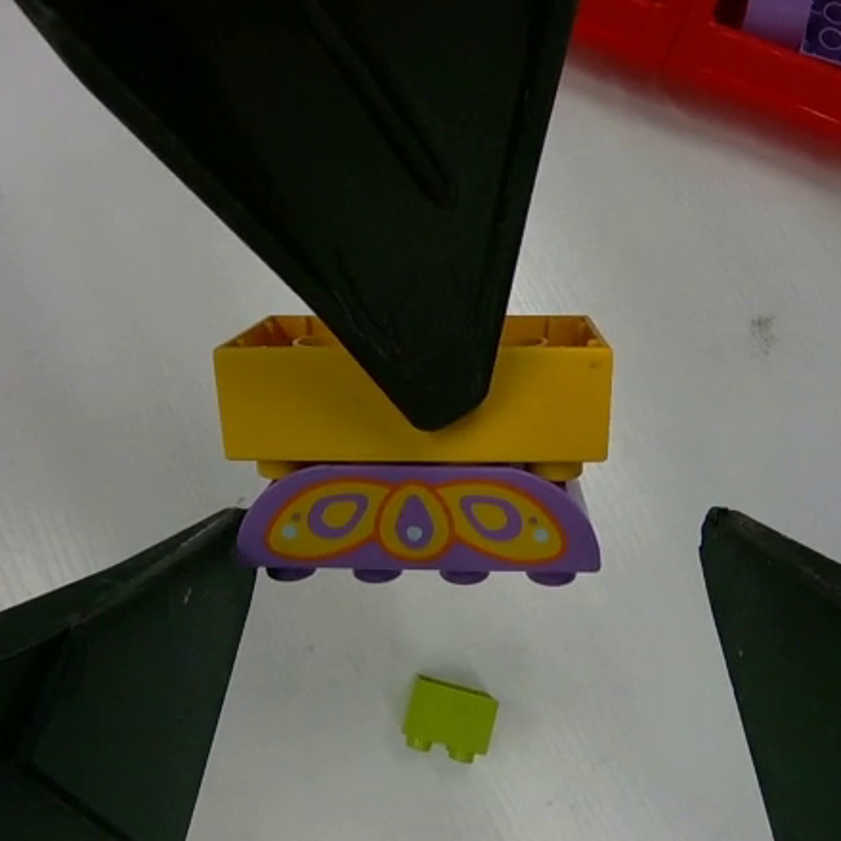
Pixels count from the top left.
If a scanner bar swept this photo starting at its right side, which would it pass over later, the lime green brick at pixel x=453, y=717 or the purple brick at pixel x=836, y=29?
Answer:
The lime green brick
A tray lid slides in from the camera's right side. Which is hidden last: the purple brick at pixel x=836, y=29 or the lime green brick at pixel x=453, y=717?
Answer:
The lime green brick
In OpenGL-style texture coordinates with v = 0 at the bottom of the image, which has the greater v, the purple brick at pixel x=836, y=29 or the lime green brick at pixel x=453, y=717?
Answer:
The purple brick
If the items were numbered upward starting from the bottom of the picture, which of the purple brick at pixel x=836, y=29 or the lime green brick at pixel x=453, y=717 gets the larger number?
Answer:
The purple brick
